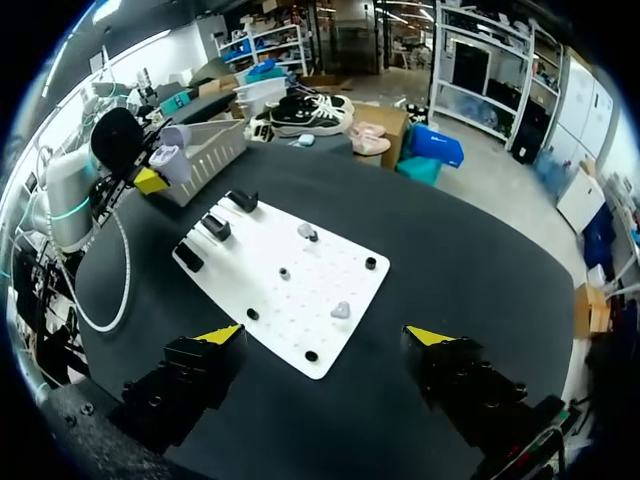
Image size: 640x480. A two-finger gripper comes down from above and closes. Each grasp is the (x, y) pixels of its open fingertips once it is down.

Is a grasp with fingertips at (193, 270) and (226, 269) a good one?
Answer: No

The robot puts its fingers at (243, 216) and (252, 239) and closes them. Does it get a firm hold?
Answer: No

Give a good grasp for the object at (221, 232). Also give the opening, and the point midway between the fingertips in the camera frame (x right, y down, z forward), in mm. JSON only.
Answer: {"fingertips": [[211, 241], [244, 237]], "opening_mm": 57, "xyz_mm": [-137, -17, 275]}

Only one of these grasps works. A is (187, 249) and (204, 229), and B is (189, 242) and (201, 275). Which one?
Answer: B

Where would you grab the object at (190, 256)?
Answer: [[182, 270], [200, 248]]

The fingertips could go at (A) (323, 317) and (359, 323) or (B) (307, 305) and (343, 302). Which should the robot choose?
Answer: A

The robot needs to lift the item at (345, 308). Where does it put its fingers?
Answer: [[322, 317], [360, 314]]

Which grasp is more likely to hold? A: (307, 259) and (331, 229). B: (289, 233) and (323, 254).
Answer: B

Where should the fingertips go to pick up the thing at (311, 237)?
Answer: [[290, 234], [329, 243]]

